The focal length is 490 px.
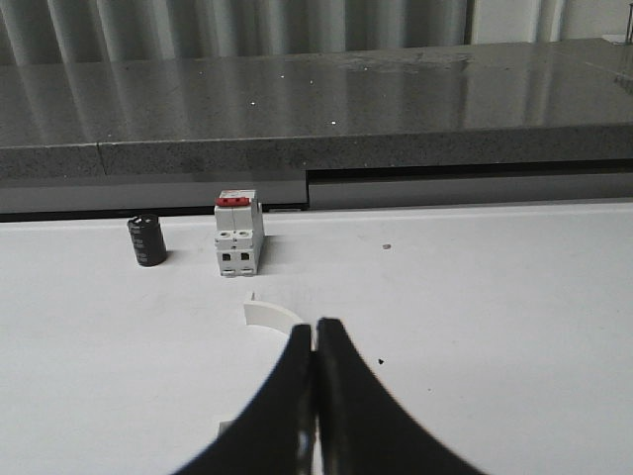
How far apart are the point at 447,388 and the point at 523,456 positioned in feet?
0.206

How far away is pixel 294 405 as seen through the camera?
0.078 meters

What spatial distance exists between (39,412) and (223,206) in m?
0.217

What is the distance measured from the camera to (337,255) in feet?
1.639

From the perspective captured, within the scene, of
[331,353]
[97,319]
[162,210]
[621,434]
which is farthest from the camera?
[162,210]

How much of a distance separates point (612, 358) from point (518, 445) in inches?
4.54

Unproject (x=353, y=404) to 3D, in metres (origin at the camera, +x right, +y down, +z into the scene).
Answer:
(0.006, 0.028, 0.078)

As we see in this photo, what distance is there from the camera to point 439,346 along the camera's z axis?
37.4 centimetres

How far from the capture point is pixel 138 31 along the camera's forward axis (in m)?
1.058

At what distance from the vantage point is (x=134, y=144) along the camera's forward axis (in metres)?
0.547

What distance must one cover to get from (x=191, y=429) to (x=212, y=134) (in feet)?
1.135

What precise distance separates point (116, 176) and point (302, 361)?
543 mm

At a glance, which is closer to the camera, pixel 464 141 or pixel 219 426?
pixel 219 426

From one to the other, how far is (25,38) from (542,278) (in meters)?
1.115

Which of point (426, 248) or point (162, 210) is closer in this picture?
point (426, 248)

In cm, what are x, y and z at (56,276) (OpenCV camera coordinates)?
(-25.8, 5.1, 49.4)

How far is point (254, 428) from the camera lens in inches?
2.82

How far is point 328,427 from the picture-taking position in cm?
8.9

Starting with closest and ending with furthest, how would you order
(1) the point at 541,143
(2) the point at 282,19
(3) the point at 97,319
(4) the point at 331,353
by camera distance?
1. (4) the point at 331,353
2. (3) the point at 97,319
3. (1) the point at 541,143
4. (2) the point at 282,19

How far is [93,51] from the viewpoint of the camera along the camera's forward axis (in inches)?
42.33

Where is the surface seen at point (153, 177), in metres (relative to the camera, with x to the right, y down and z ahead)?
(-0.187, -0.057, 0.574)

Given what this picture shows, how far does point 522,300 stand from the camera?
419mm

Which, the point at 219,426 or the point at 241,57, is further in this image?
the point at 241,57
